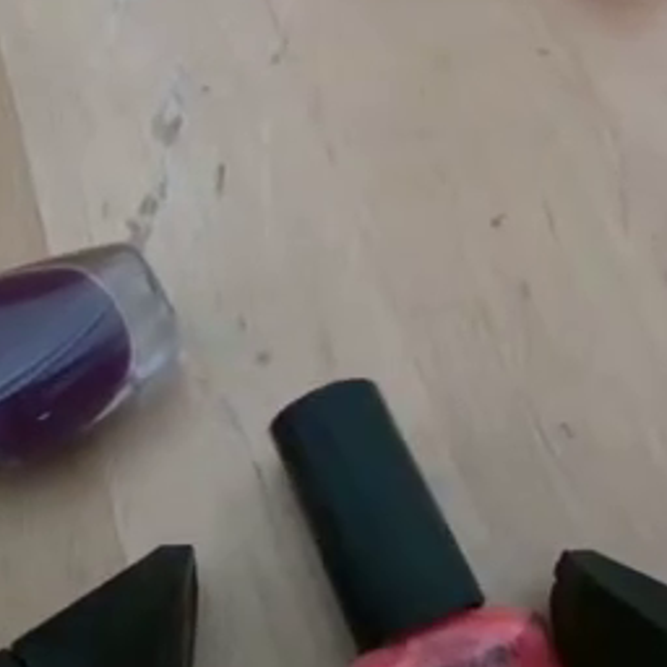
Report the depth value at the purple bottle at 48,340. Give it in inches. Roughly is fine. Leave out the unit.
4
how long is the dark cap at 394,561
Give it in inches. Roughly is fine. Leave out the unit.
1
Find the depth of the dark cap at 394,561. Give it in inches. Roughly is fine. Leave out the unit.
4
